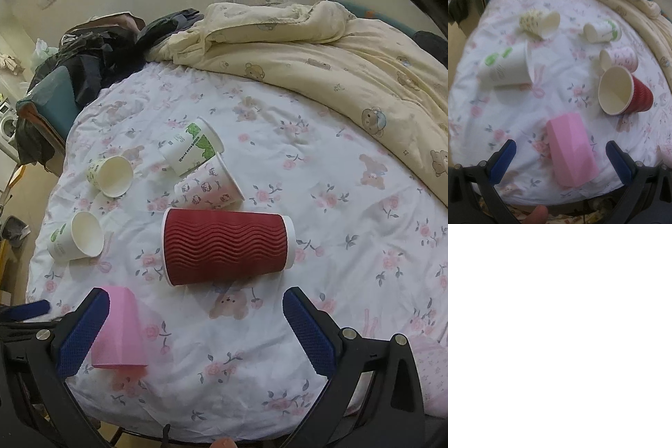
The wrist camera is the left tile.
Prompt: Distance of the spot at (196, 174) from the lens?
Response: 24.6cm

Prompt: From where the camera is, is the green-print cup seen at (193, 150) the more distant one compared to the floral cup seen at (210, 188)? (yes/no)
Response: yes

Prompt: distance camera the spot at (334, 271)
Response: 21.5cm

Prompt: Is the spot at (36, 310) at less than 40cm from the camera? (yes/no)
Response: yes

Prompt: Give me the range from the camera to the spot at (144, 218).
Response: 29.9cm

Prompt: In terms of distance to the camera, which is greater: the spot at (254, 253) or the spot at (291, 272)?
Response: the spot at (291, 272)

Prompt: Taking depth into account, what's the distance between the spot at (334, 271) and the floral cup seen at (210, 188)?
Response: 17.3cm

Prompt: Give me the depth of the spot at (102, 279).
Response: 25.7cm

